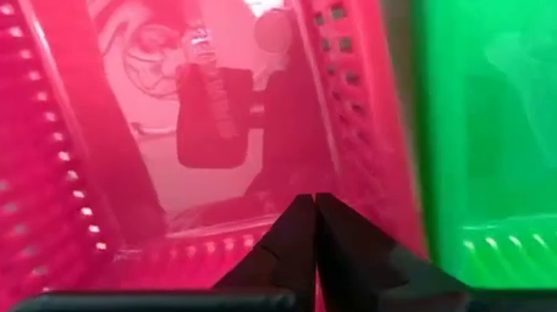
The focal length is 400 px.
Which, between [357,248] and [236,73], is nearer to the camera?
[357,248]

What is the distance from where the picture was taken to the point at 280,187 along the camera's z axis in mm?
194

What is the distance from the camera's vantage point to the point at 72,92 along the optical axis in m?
0.190

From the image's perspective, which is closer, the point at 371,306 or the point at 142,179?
the point at 371,306

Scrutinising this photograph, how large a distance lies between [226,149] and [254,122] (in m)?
0.019

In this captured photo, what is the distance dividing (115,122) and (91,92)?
0.018 meters

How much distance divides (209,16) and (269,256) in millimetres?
137

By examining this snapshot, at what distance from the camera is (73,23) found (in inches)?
7.15

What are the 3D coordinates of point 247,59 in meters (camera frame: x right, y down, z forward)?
(-0.014, -0.045, 0.180)

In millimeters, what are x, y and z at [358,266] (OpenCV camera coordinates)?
(13, 19, 67)

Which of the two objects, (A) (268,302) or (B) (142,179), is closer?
(A) (268,302)

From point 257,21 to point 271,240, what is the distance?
125mm

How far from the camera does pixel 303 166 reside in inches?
7.50

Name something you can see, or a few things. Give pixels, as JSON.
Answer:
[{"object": "green basket", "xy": [541, 102]}, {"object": "red basket", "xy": [29, 165]}]

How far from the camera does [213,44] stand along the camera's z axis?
17.9 cm

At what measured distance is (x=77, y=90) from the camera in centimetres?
19.0

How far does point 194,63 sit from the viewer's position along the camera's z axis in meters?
0.182

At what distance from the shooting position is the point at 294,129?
0.612 ft
